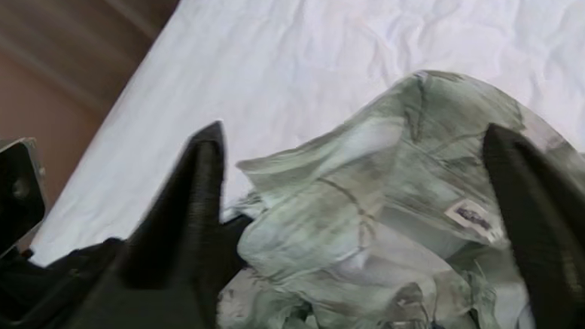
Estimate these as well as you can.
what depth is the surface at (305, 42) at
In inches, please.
33.4 inches

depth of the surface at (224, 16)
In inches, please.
39.4 inches

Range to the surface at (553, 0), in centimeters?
59.6 centimeters

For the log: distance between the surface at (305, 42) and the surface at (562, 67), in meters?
0.428 meters

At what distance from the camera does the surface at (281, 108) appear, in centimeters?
80.6 centimeters

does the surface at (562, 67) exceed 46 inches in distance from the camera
No

